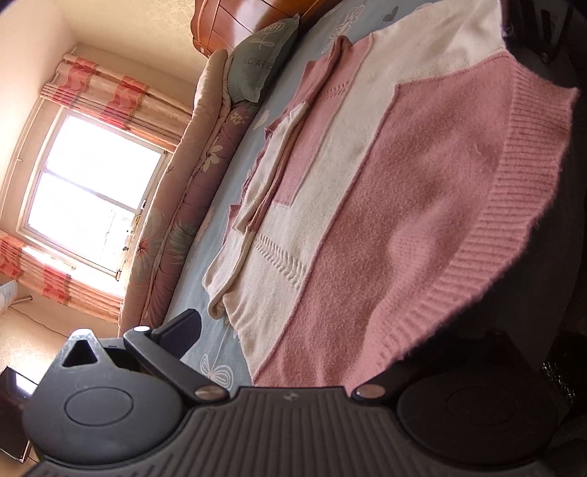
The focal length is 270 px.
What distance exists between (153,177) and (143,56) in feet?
4.08

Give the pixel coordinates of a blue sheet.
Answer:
(194,276)

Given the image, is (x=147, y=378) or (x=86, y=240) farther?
(x=86, y=240)

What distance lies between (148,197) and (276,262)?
2.53m

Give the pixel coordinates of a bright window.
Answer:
[93,183]

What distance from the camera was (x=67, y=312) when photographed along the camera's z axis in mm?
2046

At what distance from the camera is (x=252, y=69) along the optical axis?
0.83 metres

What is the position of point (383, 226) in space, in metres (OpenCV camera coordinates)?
(0.061, -0.014, 0.170)

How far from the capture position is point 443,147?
0.14 m

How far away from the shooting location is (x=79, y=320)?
210.7 cm

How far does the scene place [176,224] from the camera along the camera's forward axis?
98.7 centimetres

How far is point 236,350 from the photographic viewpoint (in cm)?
29.2

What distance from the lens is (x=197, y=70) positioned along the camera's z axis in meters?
1.93

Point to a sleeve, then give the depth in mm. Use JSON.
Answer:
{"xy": [278, 153], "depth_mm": 382}

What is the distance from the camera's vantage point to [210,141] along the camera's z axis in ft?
3.25

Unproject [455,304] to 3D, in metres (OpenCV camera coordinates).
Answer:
(0.055, 0.019, 0.077)

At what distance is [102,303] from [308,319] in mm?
2718

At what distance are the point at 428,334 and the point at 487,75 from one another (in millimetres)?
169

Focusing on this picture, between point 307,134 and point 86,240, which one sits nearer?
point 307,134

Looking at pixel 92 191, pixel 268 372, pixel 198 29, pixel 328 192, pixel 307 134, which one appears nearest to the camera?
pixel 268 372
